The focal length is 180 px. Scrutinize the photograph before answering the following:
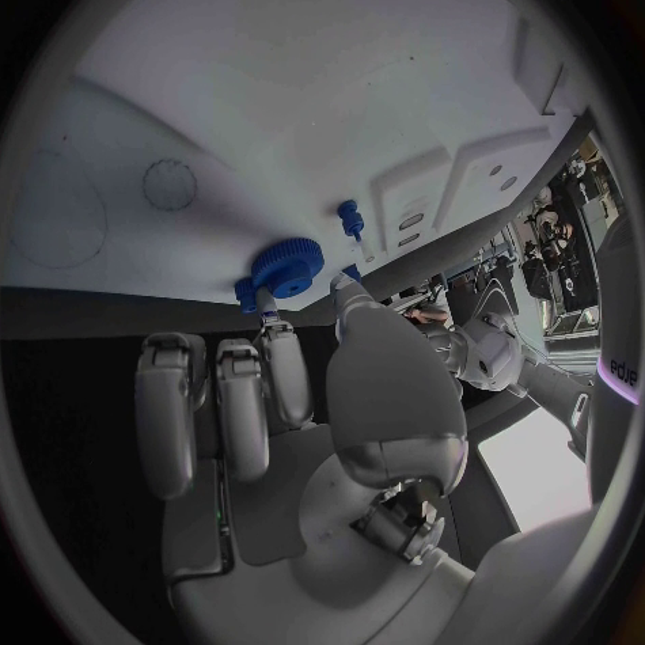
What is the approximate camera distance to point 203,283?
12.4cm

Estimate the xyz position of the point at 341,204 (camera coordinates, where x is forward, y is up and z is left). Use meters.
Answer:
(0.107, 0.060, -0.012)

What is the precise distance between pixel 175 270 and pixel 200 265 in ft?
0.057

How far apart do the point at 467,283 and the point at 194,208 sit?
1656 millimetres

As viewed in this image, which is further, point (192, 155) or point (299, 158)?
point (299, 158)

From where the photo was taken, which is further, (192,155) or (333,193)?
(333,193)

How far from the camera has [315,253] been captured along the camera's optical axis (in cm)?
13.2

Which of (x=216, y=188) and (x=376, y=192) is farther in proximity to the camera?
(x=376, y=192)

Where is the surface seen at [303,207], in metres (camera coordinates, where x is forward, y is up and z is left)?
(0.098, 0.054, 0.011)

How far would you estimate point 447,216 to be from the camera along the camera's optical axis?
155mm

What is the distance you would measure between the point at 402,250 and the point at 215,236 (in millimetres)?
201

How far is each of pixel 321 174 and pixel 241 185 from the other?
0.128ft

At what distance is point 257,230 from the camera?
10.1 cm

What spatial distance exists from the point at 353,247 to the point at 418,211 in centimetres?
6.7

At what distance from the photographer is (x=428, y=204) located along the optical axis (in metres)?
0.123

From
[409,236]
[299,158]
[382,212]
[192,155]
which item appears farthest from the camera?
[409,236]

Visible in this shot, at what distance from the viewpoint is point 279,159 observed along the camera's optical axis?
2.50 inches

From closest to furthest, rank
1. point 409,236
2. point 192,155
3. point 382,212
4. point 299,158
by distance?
point 192,155, point 299,158, point 382,212, point 409,236

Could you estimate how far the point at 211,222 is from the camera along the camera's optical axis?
0.078 m

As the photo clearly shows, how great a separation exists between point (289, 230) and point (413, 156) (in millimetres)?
85

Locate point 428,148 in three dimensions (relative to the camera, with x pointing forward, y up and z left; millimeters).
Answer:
(78, 80, -62)

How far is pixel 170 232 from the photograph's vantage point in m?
0.069

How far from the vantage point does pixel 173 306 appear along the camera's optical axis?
0.448 feet
